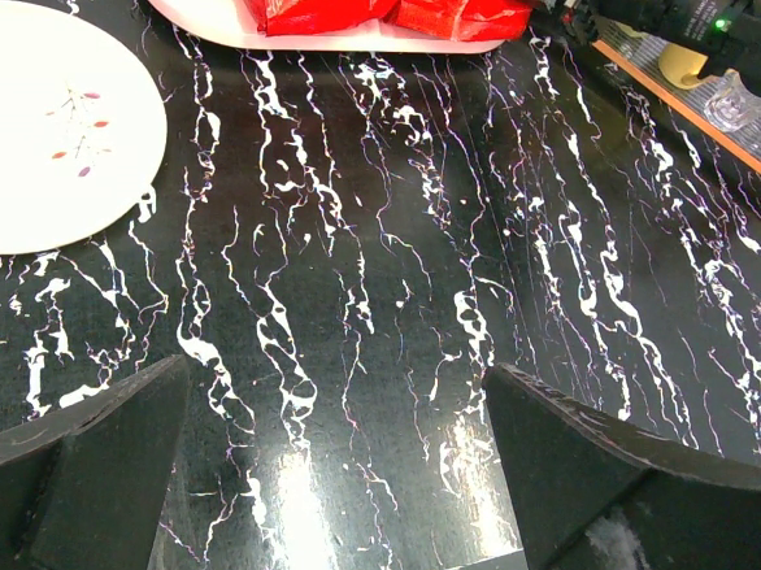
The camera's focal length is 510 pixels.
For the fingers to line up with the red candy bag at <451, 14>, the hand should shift 0.09 metres to the right.
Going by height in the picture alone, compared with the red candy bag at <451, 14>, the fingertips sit lower.
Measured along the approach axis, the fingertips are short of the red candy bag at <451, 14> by 0.41 metres.
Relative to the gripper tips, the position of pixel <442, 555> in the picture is lower.
